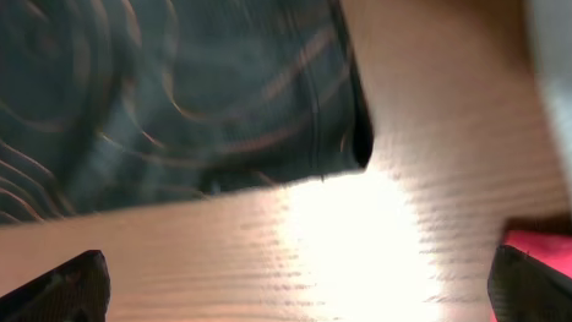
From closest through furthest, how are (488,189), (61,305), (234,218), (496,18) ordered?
(61,305) → (496,18) → (488,189) → (234,218)

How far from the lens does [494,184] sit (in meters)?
0.154

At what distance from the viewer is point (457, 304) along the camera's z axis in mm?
177

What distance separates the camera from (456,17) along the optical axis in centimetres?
13.7

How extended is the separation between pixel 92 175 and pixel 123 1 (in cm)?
9.2

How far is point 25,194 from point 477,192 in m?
0.236

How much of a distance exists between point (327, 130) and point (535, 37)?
0.270 ft

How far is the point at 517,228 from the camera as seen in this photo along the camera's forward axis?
0.158 metres

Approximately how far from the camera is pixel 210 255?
8.15 inches

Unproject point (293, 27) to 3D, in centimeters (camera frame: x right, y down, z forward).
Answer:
(0.3, -5.3, 15.4)

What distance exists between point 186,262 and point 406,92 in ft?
0.461

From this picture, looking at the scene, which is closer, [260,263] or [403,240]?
[403,240]

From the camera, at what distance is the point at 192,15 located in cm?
16.4

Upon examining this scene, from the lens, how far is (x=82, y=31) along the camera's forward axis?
0.595 ft

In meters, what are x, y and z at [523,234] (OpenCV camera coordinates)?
(0.095, 0.029, 0.157)

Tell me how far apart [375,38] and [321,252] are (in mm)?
99

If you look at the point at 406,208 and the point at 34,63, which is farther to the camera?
the point at 34,63

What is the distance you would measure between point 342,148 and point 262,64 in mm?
48

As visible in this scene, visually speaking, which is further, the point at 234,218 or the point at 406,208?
the point at 234,218

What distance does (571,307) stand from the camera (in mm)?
69

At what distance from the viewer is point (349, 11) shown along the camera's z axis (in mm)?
146

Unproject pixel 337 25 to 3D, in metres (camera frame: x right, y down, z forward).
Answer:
(0.020, -0.052, 0.149)

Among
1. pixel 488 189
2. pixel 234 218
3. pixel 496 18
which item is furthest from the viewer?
pixel 234 218
